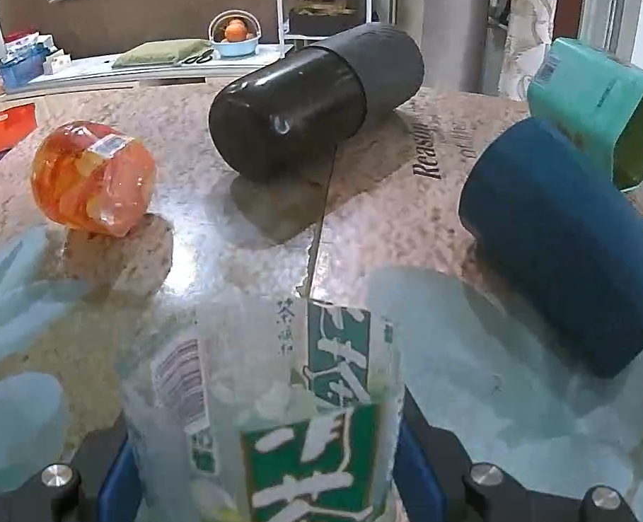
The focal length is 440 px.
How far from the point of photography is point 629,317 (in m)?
0.14

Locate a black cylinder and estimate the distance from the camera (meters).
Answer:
[310,109], 0.255 meters

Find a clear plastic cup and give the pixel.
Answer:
(269, 455)

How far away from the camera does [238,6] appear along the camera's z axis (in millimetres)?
1649

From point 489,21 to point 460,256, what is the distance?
4.842 ft

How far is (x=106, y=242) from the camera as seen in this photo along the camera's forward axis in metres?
0.24

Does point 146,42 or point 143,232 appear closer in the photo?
point 143,232

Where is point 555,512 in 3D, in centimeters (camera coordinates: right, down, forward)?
(5.1, 5.1, 7.0)

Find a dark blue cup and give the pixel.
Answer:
[571,250]

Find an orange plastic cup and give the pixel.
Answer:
(95, 187)

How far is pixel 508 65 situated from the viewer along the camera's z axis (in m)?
1.22

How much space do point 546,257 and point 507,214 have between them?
0.03 metres

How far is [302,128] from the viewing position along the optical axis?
0.829 feet

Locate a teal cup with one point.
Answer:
(607,109)

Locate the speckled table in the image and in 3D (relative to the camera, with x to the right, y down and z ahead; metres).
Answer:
(198, 236), at (-0.070, -0.014, 0.240)

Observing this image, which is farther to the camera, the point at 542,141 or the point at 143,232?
the point at 143,232

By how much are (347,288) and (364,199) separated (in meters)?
0.08

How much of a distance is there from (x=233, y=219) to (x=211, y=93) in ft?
0.74

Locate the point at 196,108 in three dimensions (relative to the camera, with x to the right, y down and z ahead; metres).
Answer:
(-0.116, -0.146, 0.383)

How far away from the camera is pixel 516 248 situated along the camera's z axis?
0.19 meters

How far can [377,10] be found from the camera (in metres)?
1.41

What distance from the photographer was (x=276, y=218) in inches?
9.95
